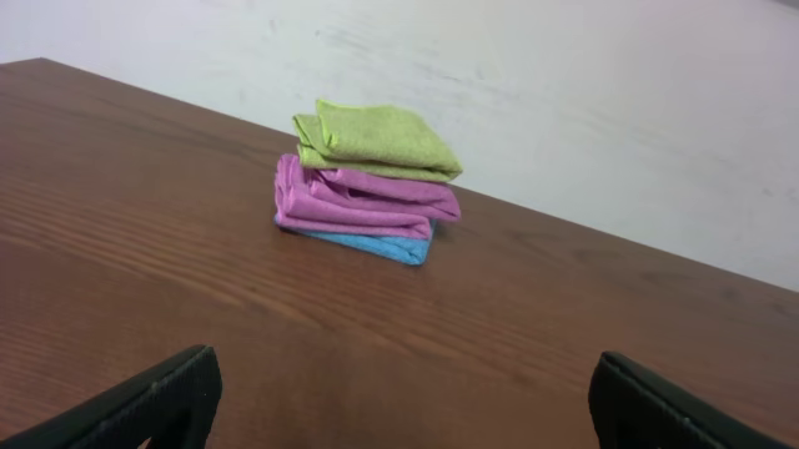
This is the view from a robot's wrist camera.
Left or right of the gripper: the cloth at (378,141)? Reply in plain English.
To center on the cloth at (378,141), the arm must translate left.
Forward distance along the gripper's pointing direction, fingertips to the cloth at (378,141)? Roughly is fine. Reply in plain English.
Counting only the direction the gripper points, the cloth at (378,141) is ahead of the jaw tips by 0.31m.
